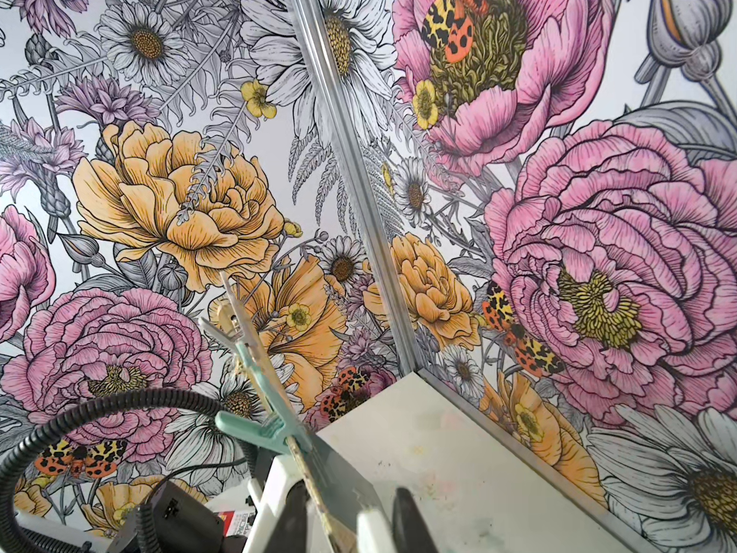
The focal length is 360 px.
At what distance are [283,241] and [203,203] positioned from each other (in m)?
0.17

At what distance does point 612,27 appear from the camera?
314 millimetres

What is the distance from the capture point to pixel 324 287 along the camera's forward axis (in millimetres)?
805

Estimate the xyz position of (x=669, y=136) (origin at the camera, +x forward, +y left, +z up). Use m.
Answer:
(0.310, -0.238, 0.102)

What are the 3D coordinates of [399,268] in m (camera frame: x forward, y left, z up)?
(0.818, -0.065, 0.014)

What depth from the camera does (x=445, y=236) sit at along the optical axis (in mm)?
624

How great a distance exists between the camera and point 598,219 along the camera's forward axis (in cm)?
38.8

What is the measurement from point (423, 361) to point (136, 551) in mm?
751

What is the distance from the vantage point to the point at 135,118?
0.59m

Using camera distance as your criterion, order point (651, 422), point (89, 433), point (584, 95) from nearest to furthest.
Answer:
point (584, 95) < point (651, 422) < point (89, 433)

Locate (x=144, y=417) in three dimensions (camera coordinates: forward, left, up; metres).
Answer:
(0.681, 0.450, -0.263)

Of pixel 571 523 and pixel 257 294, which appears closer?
pixel 571 523

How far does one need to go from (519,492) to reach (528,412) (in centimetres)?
11.9

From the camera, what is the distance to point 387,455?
70.4cm

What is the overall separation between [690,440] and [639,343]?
10.5cm

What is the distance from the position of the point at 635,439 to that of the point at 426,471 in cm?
33.0

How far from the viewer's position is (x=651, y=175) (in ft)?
1.09

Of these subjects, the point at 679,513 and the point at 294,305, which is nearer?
the point at 679,513

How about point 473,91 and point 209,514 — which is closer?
point 209,514

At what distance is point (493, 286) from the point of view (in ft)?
1.88

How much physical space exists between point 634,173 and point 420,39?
30.5 centimetres

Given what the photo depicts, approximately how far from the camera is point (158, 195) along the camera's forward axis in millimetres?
627

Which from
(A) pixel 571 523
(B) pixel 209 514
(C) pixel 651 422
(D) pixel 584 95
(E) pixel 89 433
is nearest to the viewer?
(B) pixel 209 514
